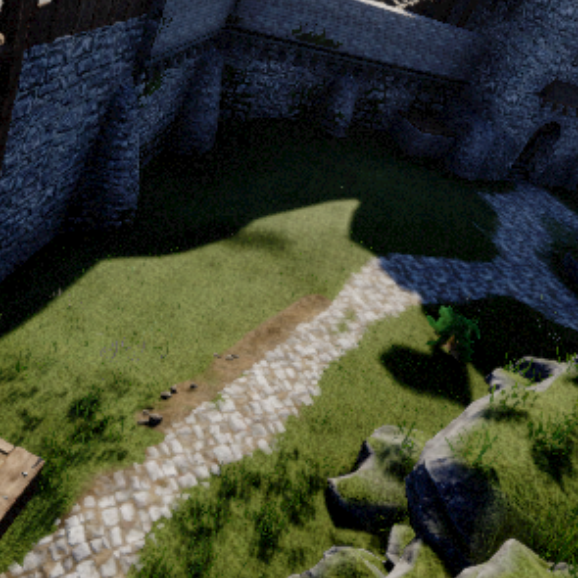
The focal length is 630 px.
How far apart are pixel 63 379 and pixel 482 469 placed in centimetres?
969

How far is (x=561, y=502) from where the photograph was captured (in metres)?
10.5

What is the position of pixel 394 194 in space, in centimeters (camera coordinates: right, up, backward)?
(489, 459, -2993)

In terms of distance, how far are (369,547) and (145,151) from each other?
61.2 feet

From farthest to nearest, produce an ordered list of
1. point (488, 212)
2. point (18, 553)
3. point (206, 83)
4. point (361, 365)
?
1. point (488, 212)
2. point (206, 83)
3. point (361, 365)
4. point (18, 553)

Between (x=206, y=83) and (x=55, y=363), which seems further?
(x=206, y=83)

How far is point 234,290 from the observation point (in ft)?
69.0

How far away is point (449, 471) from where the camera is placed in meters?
10.8

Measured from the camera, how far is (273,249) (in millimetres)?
23562

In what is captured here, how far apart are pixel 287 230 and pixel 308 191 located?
3860 mm

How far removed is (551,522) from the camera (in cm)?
1018

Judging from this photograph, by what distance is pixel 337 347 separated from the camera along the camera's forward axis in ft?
61.8

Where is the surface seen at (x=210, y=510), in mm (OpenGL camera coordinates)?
(-1634, -4362, -13000)

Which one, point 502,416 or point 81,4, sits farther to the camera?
point 81,4

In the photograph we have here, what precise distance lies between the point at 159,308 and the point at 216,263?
391cm

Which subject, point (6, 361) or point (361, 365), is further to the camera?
point (361, 365)

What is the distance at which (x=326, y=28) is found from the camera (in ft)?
96.0

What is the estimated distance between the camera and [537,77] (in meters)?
34.5

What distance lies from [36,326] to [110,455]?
5508mm

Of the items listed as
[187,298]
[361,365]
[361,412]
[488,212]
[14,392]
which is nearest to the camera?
[14,392]

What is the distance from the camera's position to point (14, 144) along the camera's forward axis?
15.3 m

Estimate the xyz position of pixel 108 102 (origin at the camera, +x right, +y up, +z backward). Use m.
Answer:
(-6.01, 6.21, -19.80)

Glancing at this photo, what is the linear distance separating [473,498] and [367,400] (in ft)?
23.9
